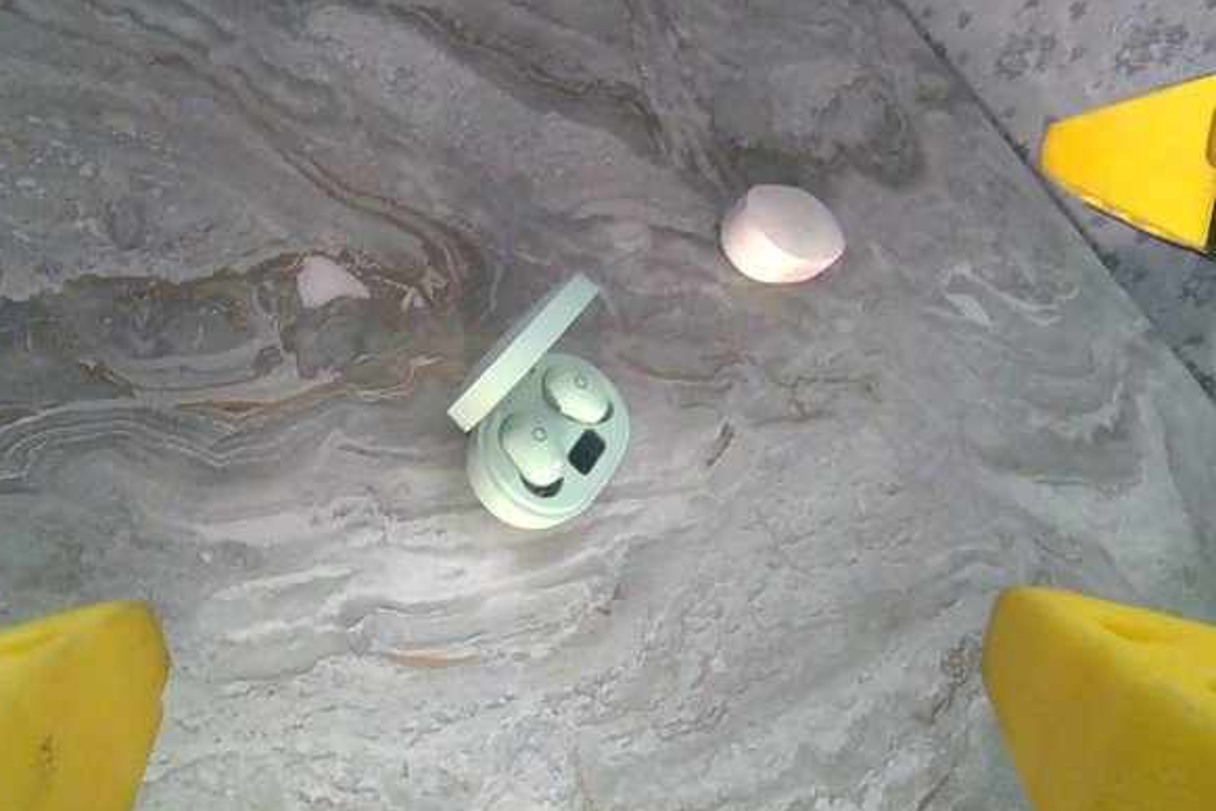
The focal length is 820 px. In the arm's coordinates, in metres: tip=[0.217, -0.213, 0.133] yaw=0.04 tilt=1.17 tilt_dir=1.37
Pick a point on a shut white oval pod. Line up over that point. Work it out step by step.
Shut white oval pod: at (784, 235)
Where the gripper would land: (290, 791)
Gap right in the image ≈ 0.156 m
Gap up in the image ≈ 0.217 m
Image right, in the arm's axes = (cos(yaw), sin(yaw)) = (cos(0.04), sin(0.04)) = (0.999, 0.040)
Image up, in the arm's axes = (-sin(yaw), cos(yaw)) = (-0.040, 0.999)
Move = gap right × image right + gap up × image up = 0.156 × (0.999, 0.040) + 0.217 × (-0.040, 0.999) = (0.147, 0.223) m
New position = tip + move = (0.217, -0.213) + (0.147, 0.223) = (0.364, 0.010) m
Distance to move = √(0.147² + 0.223²) = 0.267 m
Lined up already (within 0.02 m)? 0.267 ≥ 0.02, so no
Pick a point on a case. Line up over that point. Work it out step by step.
Case: at (546, 427)
Where the gripper would land: (290, 791)
Gap right in the image ≈ 0.048 m
Gap up in the image ≈ 0.093 m
Image right, in the arm's axes = (cos(yaw), sin(yaw)) = (cos(0.04), sin(0.04)) = (0.999, 0.040)
Image up, in the arm's axes = (-sin(yaw), cos(yaw)) = (-0.040, 0.999)
Move = gap right × image right + gap up × image up = 0.048 × (0.999, 0.040) + 0.093 × (-0.040, 0.999) = (0.044, 0.095) m
New position = tip + move = (0.217, -0.213) + (0.044, 0.095) = (0.261, -0.118) m
Distance to move = √(0.044² + 0.095²) = 0.105 m
Lined up already (within 0.02 m)? 0.105 ≥ 0.02, so no
